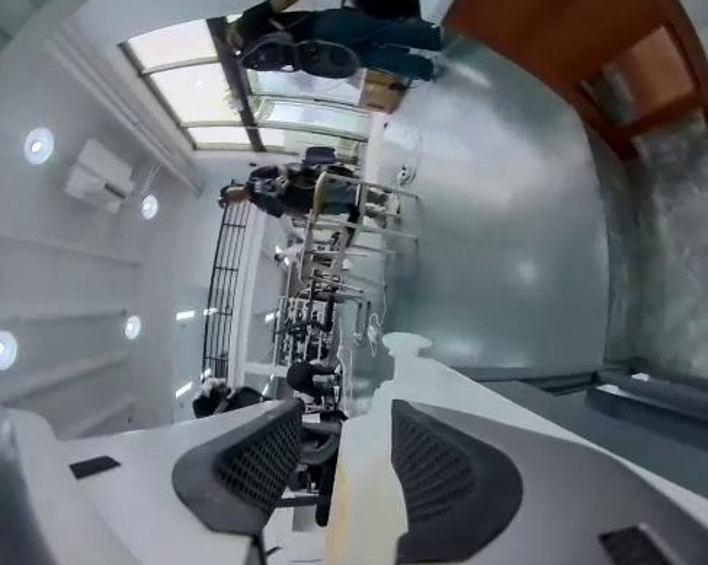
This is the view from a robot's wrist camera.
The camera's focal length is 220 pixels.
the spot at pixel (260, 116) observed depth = 3822 mm
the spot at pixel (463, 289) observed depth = 890 mm
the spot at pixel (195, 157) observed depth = 4557 mm
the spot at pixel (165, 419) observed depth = 4640 mm
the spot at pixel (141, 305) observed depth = 4679 mm
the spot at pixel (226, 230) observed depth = 5648 mm
